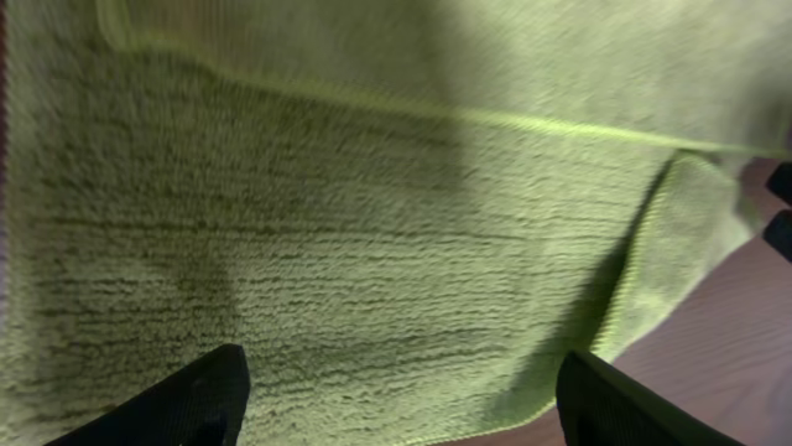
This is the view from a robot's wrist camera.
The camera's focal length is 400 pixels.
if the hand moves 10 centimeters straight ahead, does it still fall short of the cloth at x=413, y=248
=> No
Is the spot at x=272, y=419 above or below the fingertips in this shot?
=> In the shot, the spot at x=272, y=419 is below the fingertips.
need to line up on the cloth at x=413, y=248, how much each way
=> Slide 0.6 centimeters to the right and 0.6 centimeters up.
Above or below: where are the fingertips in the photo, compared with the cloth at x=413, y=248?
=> In the photo, the fingertips are below the cloth at x=413, y=248.
